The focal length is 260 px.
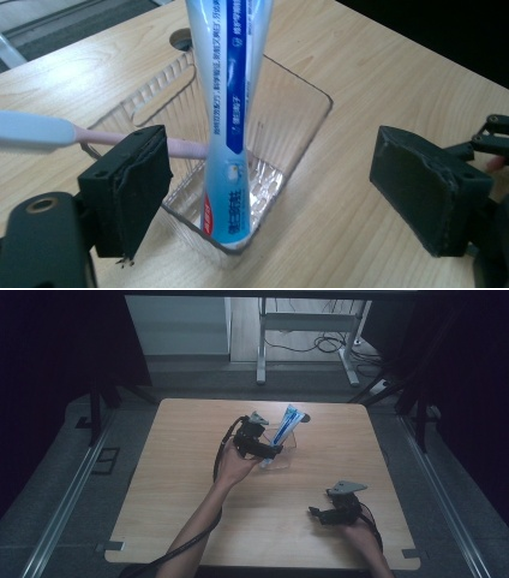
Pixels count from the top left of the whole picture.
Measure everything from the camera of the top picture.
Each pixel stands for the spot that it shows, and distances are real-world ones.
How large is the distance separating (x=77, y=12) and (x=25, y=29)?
9.14 inches

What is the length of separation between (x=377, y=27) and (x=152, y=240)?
0.423 metres

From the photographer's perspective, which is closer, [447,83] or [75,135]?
[75,135]

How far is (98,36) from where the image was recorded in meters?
0.325

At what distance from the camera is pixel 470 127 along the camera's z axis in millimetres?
306

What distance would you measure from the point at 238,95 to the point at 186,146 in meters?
0.049

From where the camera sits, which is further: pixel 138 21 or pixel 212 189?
pixel 138 21

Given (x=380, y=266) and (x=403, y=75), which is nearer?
(x=380, y=266)

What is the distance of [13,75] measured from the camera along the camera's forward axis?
0.279 meters

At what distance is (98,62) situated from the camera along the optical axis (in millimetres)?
301

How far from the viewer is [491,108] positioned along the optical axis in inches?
12.88

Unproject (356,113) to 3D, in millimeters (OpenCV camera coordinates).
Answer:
(116, -35, 299)

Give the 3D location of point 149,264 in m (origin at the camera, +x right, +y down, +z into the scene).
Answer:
(-0.079, 0.091, 0.195)

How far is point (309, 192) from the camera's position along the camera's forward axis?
0.789 ft

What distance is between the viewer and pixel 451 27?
1.523 feet

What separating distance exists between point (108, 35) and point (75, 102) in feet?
0.370

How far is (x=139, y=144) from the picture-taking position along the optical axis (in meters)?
0.083
